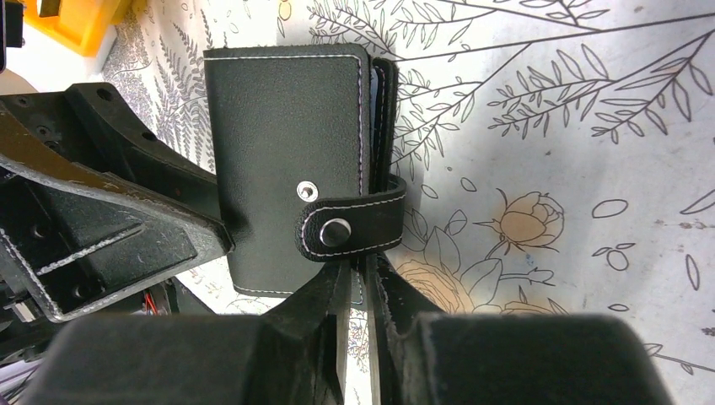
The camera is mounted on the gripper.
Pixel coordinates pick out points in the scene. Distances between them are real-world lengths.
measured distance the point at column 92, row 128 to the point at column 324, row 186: 5.3in
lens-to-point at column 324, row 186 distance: 5.3in
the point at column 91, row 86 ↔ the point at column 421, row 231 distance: 7.3in
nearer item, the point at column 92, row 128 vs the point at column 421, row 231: the point at column 421, row 231
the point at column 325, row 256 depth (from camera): 4.6in
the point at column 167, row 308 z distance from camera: 15.8in
